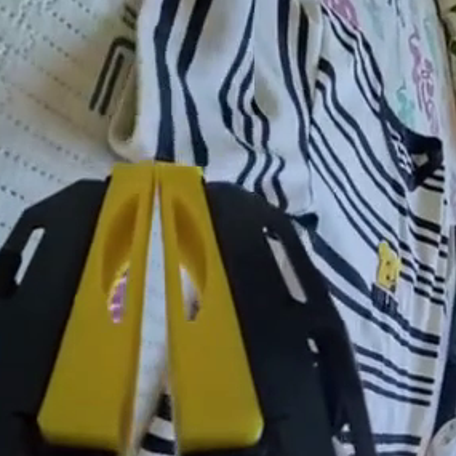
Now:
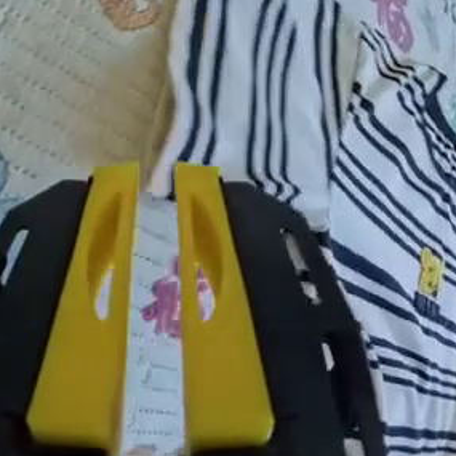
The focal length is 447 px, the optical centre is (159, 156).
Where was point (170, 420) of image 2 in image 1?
hidden
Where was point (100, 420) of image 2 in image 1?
on the gripper
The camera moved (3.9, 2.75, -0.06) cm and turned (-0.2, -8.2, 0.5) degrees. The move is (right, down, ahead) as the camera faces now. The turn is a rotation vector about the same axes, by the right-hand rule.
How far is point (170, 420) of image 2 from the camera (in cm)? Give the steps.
In image 1: hidden, so can't triangulate
Depth by eye ≈ 20.6 cm
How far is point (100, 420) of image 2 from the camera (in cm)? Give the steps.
In image 1: it moves with the camera, so can't triangulate
Depth by eye ≈ 6.1 cm
